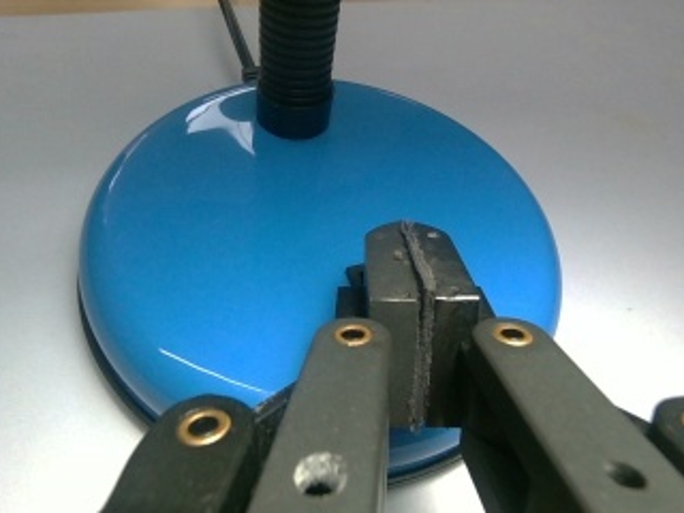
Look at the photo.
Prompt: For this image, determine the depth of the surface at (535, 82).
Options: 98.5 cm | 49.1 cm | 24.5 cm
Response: 24.5 cm

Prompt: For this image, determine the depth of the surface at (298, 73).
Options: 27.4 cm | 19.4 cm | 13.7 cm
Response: 13.7 cm

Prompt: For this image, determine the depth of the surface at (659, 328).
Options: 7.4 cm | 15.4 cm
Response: 15.4 cm

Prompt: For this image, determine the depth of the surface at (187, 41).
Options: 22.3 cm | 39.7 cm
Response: 22.3 cm

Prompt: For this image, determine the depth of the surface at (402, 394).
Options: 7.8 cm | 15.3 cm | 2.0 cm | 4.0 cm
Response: 7.8 cm

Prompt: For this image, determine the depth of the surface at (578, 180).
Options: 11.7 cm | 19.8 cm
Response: 19.8 cm

